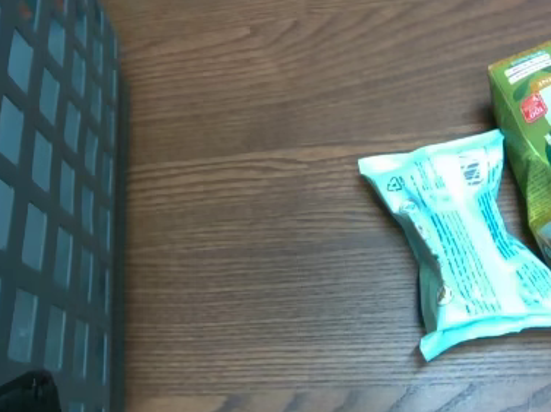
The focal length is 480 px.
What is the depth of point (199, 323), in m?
0.294
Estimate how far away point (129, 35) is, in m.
0.406
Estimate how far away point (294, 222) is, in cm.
31.1
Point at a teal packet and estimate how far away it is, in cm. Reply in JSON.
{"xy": [493, 294], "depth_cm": 23.7}
